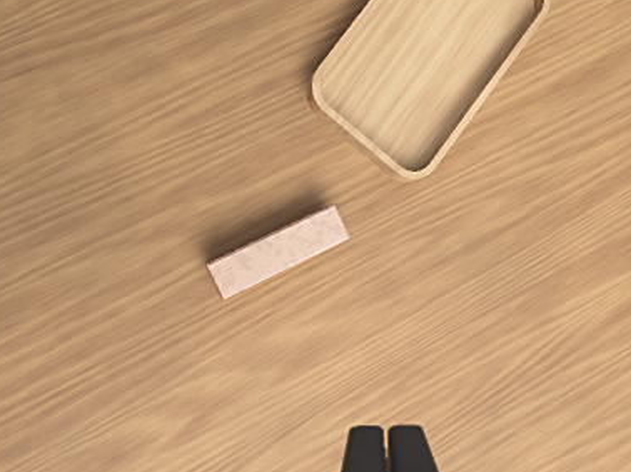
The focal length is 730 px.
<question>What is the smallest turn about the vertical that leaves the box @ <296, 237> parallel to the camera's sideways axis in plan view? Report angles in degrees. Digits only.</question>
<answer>26</answer>
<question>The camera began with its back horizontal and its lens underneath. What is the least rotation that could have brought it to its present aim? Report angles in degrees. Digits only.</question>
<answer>13</answer>
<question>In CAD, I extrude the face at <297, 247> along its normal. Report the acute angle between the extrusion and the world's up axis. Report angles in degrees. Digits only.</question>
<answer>0</answer>
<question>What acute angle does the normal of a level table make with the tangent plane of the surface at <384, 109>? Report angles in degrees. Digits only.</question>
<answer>90</answer>
